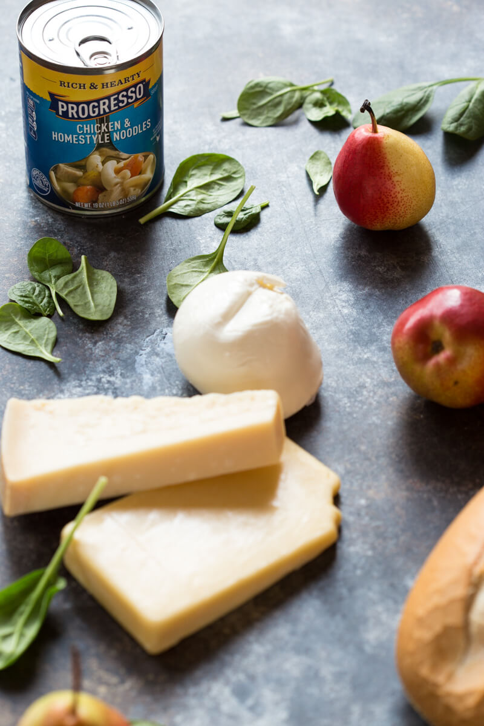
The blue and yellow label at (93,135) has a width of 0.076 m.
In the real world, the longest dimension of the spinach leaf at (199,264) is about 0.077 m.
From the viewpoint of this photo, the red and yellow pear at (382,177) is 0.719 m away.
